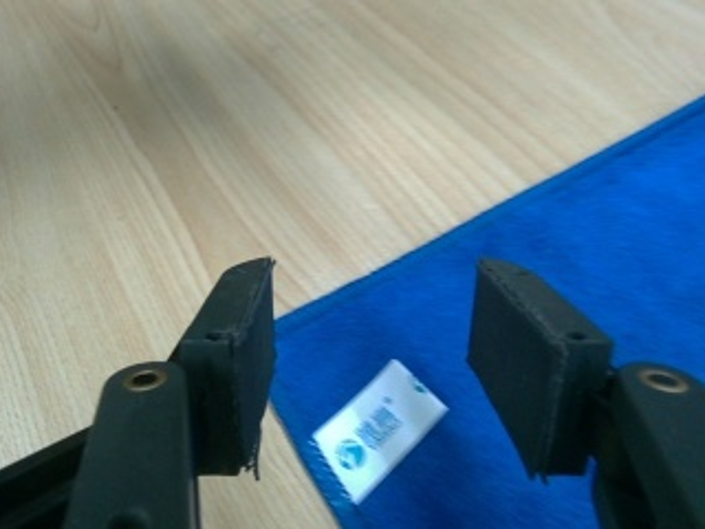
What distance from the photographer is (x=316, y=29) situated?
24.4 centimetres

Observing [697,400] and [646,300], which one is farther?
[646,300]

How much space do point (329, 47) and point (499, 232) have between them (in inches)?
5.13

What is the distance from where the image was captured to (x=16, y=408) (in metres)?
0.140

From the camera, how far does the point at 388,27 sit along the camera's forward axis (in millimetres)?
246

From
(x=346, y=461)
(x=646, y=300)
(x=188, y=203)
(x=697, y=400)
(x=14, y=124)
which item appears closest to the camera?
(x=697, y=400)

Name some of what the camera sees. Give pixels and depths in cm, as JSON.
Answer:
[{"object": "white label", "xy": [380, 430], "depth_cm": 13.8}]

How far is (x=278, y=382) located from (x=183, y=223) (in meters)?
0.073

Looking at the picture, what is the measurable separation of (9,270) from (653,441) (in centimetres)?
19.2

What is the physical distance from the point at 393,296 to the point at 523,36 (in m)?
0.165

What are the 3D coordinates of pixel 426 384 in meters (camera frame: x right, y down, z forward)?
(0.022, 0.036, 0.146)

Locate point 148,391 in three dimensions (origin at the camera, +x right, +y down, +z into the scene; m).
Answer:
(-0.027, 0.017, 0.063)

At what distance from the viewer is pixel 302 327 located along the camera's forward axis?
6.11 inches

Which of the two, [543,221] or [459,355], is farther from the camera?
[543,221]

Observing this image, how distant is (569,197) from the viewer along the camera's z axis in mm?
185

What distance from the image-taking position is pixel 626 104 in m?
0.216

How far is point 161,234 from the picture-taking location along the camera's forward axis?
0.572ft

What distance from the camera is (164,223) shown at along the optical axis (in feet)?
0.580
